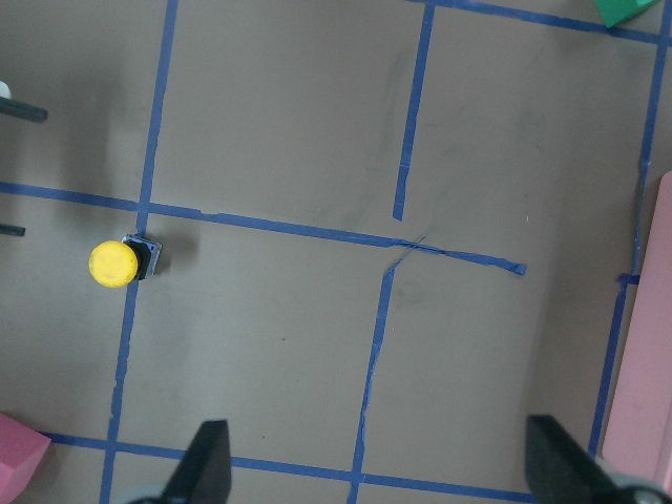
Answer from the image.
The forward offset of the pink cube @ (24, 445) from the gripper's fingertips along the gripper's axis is 26.9 cm.
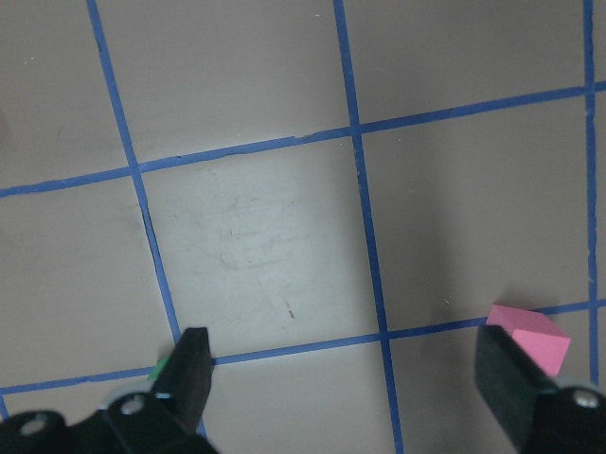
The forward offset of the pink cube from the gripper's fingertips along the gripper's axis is 26.9 cm.
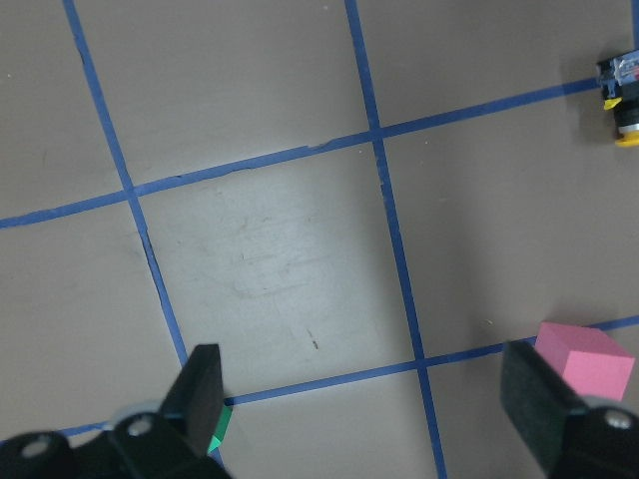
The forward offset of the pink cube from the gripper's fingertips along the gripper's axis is 23.6 cm.
